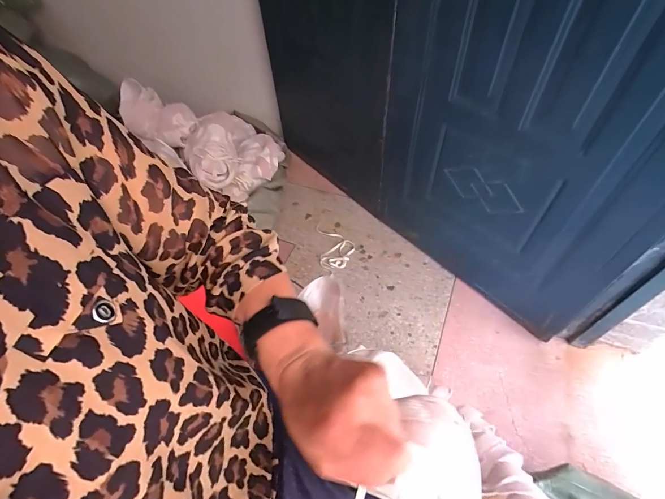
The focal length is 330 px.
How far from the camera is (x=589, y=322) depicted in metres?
0.827

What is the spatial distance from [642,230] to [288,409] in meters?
0.712

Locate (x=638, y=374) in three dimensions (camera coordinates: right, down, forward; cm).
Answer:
(81.3, 33.2, 87.2)

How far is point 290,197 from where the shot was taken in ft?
4.274

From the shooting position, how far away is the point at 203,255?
30.9cm

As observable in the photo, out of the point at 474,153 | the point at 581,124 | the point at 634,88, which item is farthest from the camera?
the point at 474,153

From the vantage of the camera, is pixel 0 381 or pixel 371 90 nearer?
pixel 0 381

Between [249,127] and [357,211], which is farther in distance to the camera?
[249,127]

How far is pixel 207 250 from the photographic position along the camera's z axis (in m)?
0.308

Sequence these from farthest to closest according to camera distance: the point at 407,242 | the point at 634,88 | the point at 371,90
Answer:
the point at 407,242
the point at 371,90
the point at 634,88

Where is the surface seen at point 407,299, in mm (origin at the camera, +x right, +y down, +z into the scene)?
(234, 156, 1026)

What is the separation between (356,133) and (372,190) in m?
0.276

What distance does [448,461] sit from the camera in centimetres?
23.0

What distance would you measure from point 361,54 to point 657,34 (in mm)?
591

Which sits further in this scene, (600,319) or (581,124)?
(600,319)

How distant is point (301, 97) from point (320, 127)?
5.39 inches

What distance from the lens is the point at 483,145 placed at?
733 millimetres

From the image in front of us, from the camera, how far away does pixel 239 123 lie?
1411 mm

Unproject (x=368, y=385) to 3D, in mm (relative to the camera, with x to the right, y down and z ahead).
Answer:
(23, 88, 213)

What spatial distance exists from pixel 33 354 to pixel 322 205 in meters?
1.148

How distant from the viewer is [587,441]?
0.770 m

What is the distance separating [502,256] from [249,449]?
0.804m

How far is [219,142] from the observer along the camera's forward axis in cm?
114.6
